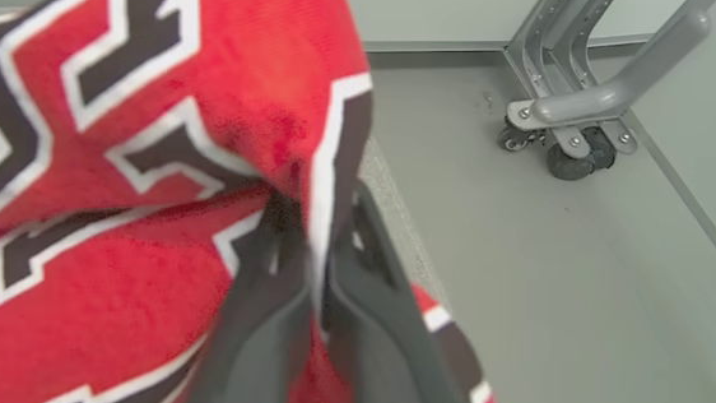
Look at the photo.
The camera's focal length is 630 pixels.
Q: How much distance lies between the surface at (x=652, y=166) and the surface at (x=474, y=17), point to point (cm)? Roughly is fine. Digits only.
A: 32
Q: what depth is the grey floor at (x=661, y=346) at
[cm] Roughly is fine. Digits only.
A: 79
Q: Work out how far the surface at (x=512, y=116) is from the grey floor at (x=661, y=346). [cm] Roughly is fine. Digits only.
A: 34
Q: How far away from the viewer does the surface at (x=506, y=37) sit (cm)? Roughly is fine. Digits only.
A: 92
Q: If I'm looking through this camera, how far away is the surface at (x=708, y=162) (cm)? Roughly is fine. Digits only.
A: 80
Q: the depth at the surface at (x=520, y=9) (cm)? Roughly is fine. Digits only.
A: 88
